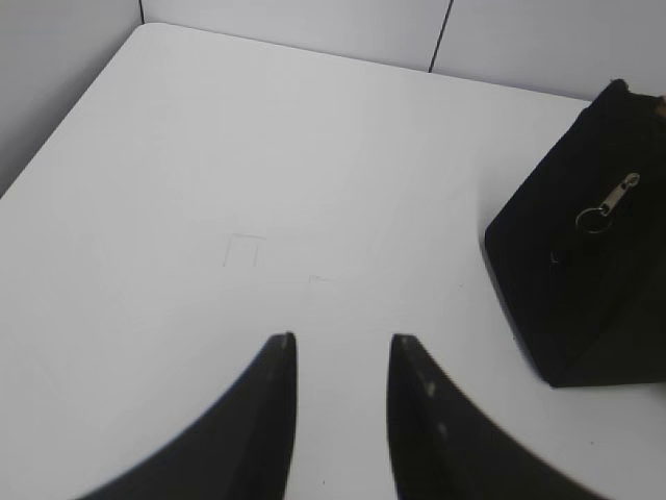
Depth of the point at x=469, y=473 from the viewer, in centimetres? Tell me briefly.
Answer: The range from the camera to the point at x=469, y=473 is 6.7 centimetres.
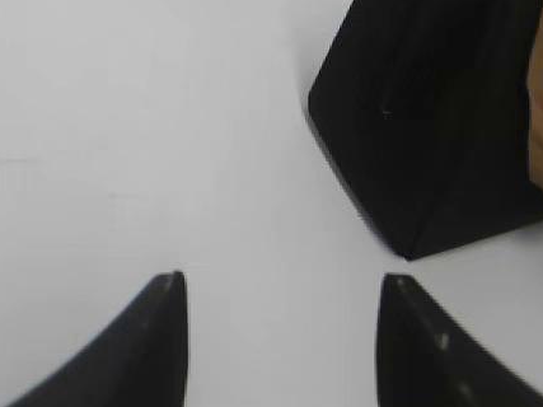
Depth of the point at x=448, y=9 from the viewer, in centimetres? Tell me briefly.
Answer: The range from the camera to the point at x=448, y=9 is 29.2 centimetres.
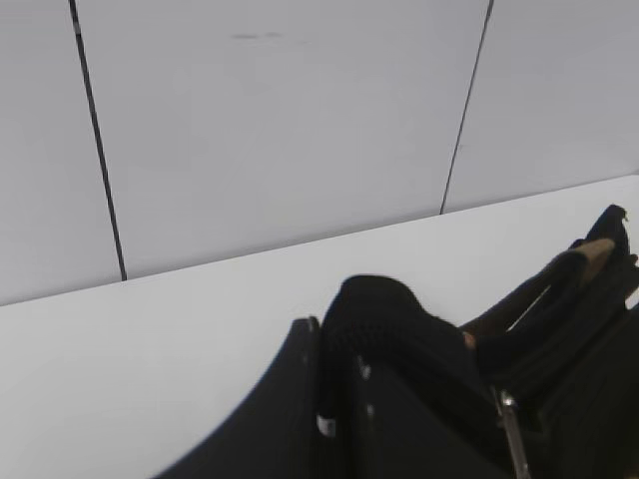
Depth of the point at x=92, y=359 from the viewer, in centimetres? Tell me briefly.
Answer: The range from the camera to the point at x=92, y=359 is 40.1 centimetres.
